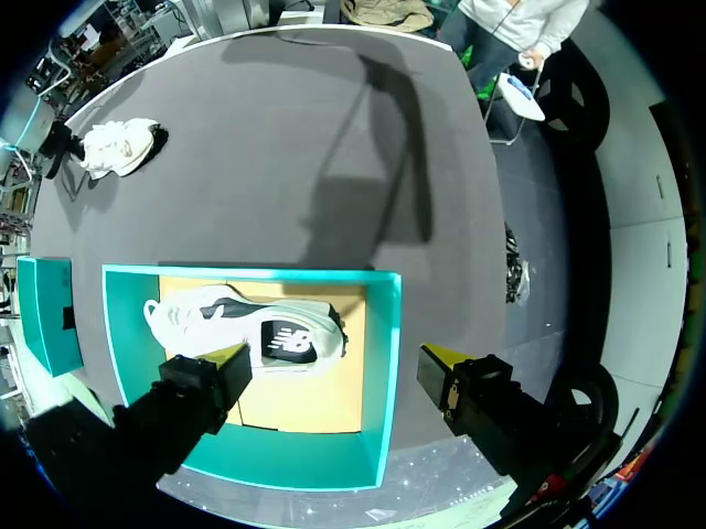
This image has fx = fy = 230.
[request] Camera distance of pixel column 437, row 206? Roughly is fine.
[reply] Around 366 millimeters.
[request] What's the z-distance of pixel column 338, row 143 from the camera? Roughly is fine.
[reply] It's roughly 353 millimeters from the lens.
[request] At what distance from the camera does pixel column 435, row 310 appear? Roughly is fine.
[reply] Depth: 360 millimeters.
[request] Estimate the camera's range to pixel column 312, row 108. Roughly is fine.
[reply] Its depth is about 351 millimeters.
[request] distance from camera to pixel column 191, row 158? Roughly is fine.
[reply] Roughly 328 millimeters.
[request] how far is pixel column 437, row 206 from pixel column 191, row 158 in real life
Roughly is fine.
[reply] Just about 450 millimeters.
[request] Report the depth value at pixel column 319, row 290. Roughly is fine.
[reply] Somewhere near 339 millimeters.
